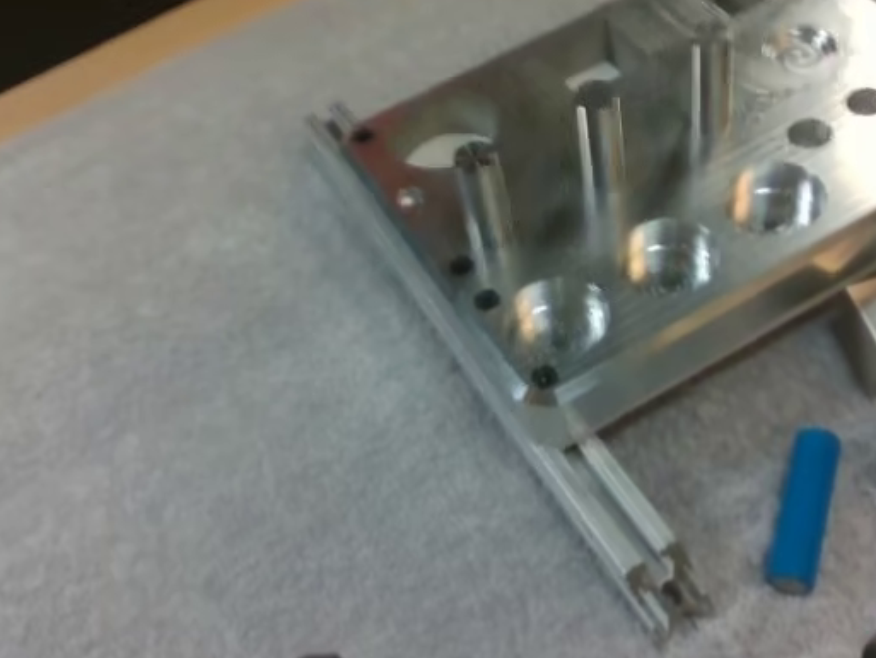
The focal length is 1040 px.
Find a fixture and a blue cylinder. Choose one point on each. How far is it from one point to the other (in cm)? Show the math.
Fixture: at (675, 197), depth ≈ 43.1 cm
Blue cylinder: at (803, 505), depth ≈ 39.2 cm
Gap across the image ≈ 13.1 cm
Depth gap = 43.1 - 39.2 = 3.9 cm
Distance = sqrt(gap across the image^2 + depth gap^2) = sqrt(13.1^2 + 3.9^2) = 13.7 cm
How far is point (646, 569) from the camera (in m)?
0.384
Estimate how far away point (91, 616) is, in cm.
41.8
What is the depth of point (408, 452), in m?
0.444
